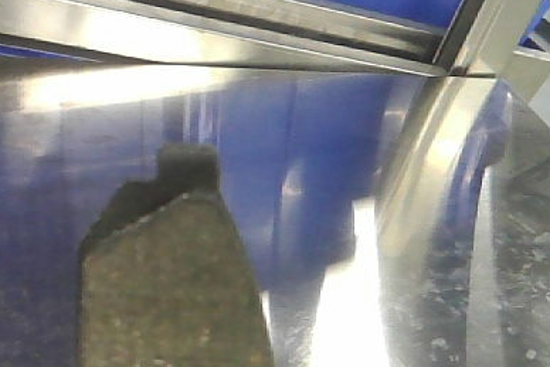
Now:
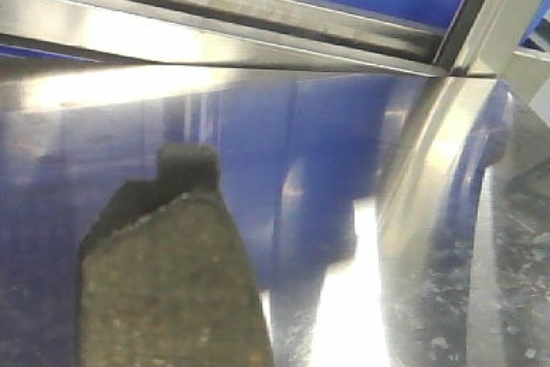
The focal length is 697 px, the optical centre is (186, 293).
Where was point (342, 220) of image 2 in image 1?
[341, 220]
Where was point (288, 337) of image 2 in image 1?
[288, 339]
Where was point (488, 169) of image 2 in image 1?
[488, 169]
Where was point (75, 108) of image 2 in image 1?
[74, 108]
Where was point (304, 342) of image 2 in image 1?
[304, 343]
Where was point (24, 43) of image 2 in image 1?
[24, 43]
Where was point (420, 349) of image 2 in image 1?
[420, 350]
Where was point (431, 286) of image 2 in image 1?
[431, 287]
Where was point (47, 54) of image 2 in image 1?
[46, 54]
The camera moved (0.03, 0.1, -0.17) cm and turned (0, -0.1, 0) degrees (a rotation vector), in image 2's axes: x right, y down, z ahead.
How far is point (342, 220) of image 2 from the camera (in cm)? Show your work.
In image 1: (341, 220)
Lens distortion: small
With the camera's turn undone = (341, 220) rotated by (0, 0.1, 0) degrees = (342, 220)
Parallax in x = 342 - 342 = 0 px, too small to triangulate
Depth ≈ 54.8 cm
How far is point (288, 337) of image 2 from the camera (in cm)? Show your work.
In image 1: (288, 339)
Lens distortion: small
With the camera's turn undone = (288, 339) rotated by (0, 0.1, 0) degrees = (289, 339)
Parallax in y = 339 - 337 = 2 px, too small to triangulate
Depth ≈ 44.6 cm
